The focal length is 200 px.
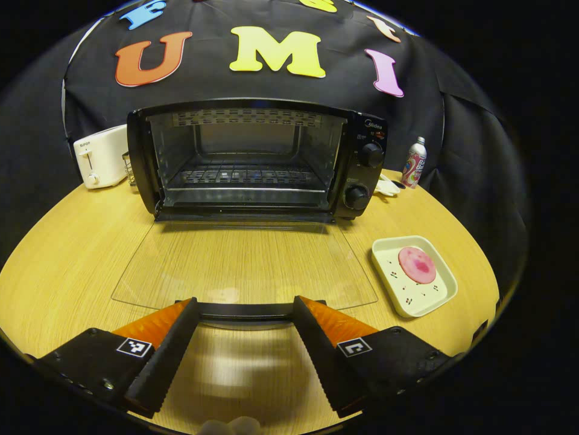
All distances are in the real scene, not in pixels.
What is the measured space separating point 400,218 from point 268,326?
35.2 centimetres

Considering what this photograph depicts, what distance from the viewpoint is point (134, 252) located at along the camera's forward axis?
196 mm

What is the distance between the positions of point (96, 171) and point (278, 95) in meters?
0.625

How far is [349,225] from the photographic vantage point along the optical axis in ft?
1.040

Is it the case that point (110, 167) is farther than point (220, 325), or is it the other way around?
point (110, 167)

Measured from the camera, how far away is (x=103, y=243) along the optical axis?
0.191 meters

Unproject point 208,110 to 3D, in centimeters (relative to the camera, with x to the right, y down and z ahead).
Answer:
(-8.5, -14.1, 17.4)

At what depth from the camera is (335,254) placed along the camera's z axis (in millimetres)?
256

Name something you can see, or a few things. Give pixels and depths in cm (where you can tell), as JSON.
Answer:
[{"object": "bare wire rack", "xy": [243, 176]}, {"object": "dark bar handle", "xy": [245, 310], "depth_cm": 15.7}, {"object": "square white plate", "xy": [435, 293]}]

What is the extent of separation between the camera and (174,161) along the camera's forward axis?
274 millimetres

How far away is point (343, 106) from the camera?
0.608 meters

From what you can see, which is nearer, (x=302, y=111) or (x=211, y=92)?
(x=302, y=111)

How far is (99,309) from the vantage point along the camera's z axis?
110 mm

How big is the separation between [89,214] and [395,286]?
56.2 cm

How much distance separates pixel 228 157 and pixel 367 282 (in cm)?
39.7

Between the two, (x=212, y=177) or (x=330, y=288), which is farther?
(x=212, y=177)

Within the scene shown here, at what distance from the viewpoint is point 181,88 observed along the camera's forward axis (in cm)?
44.0

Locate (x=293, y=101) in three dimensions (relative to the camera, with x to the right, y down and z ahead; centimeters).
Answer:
(1.3, -15.4, 18.9)
